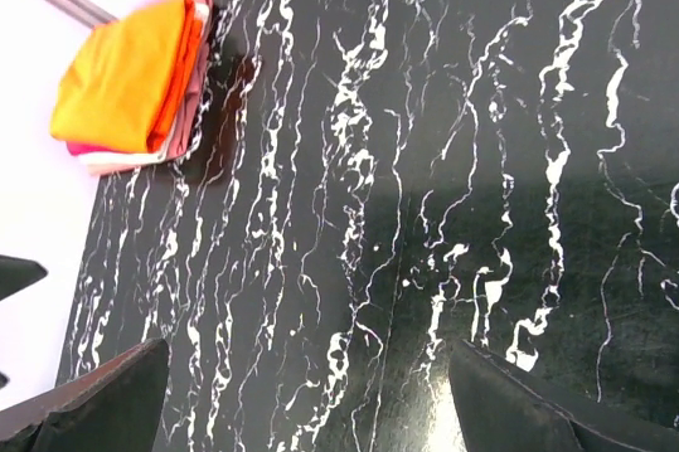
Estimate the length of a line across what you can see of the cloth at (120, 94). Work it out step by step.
Actual span ≈ 20.0 cm
Endpoints: (106, 144), (145, 8)
Span in pixels = √((145 − 106)² + (144 − 8)²) = 141 px
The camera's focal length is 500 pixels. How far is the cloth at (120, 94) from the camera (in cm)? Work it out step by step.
Depth = focal length × actual span / span in pixels = 500 × 20.0 / 141 = 70.9 cm
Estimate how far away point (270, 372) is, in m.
0.529
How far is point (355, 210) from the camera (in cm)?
50.1
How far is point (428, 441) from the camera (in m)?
0.411
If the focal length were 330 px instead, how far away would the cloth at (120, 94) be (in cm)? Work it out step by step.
Depth = focal length × actual span / span in pixels = 330 × 20.0 / 141 = 46.8 cm
